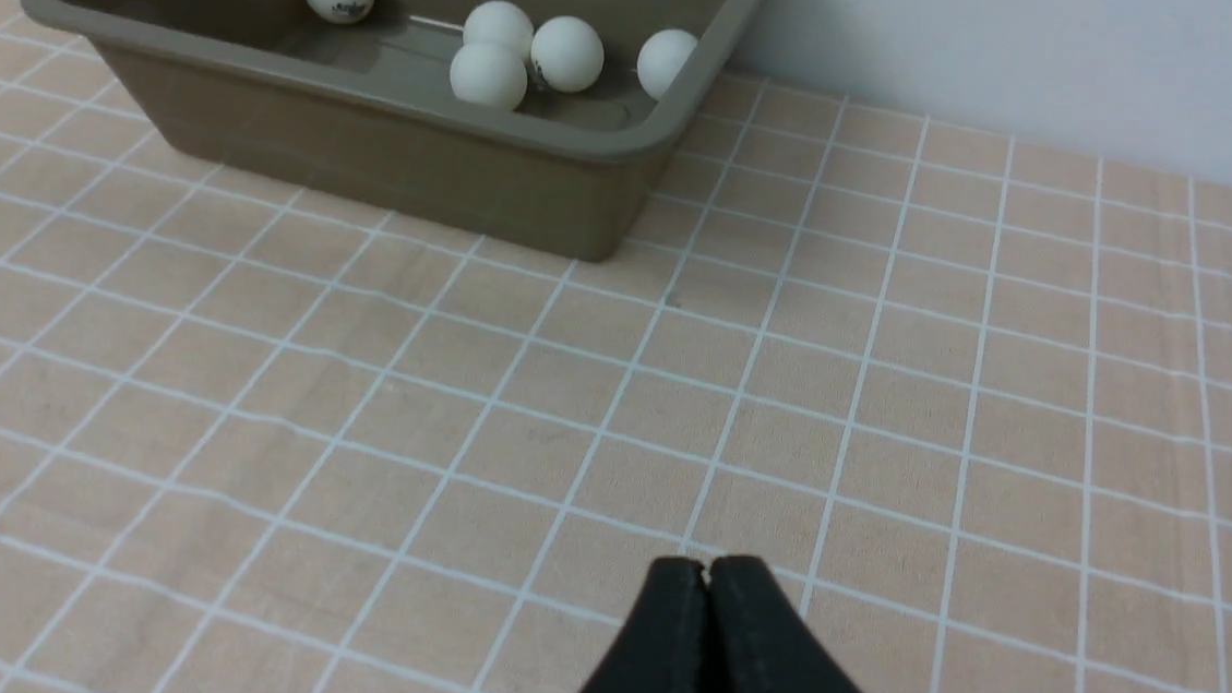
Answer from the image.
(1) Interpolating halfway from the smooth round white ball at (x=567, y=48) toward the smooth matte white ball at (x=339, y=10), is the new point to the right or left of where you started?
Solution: left
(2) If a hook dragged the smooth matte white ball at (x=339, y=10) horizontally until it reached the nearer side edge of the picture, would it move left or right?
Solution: left
